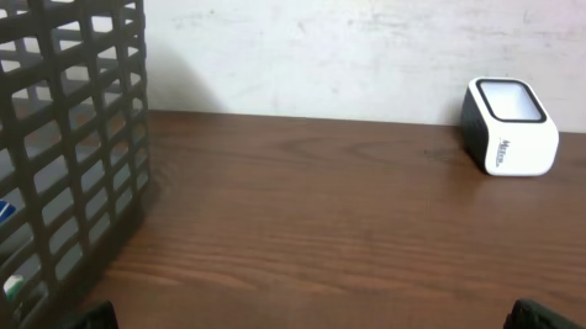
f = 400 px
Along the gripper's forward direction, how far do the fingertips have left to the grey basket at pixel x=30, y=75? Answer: ~0.126 meters
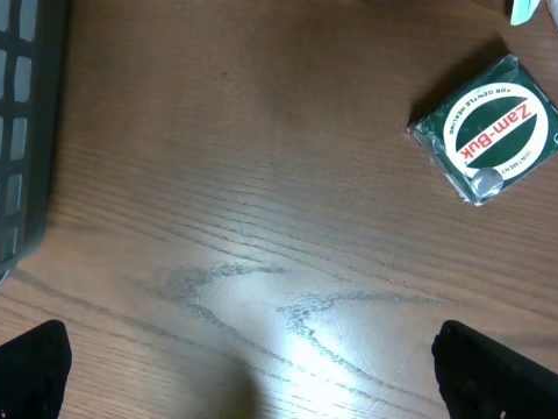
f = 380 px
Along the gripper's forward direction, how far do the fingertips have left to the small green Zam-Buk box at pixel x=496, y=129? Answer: ~0.142 meters
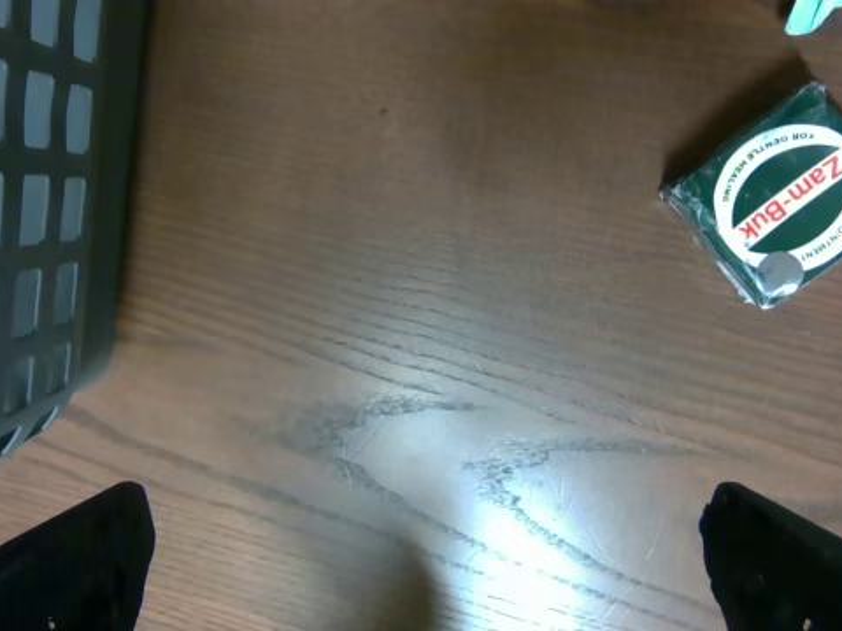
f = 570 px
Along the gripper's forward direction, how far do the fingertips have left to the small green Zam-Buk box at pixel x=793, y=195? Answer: ~0.143 meters
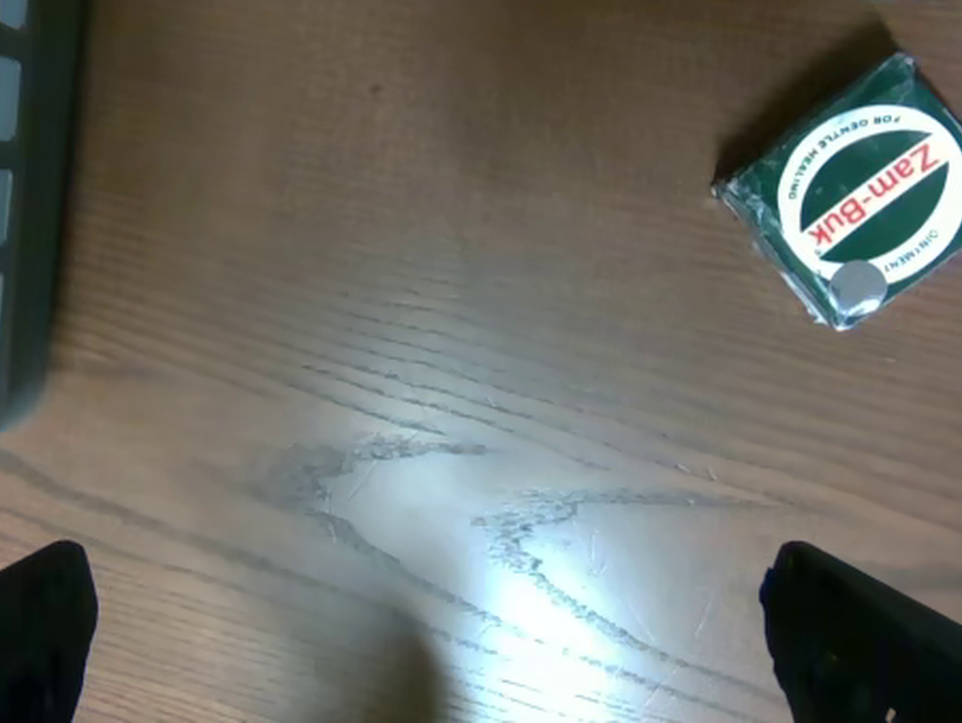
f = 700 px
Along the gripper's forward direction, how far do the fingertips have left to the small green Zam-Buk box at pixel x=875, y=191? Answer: ~0.143 meters
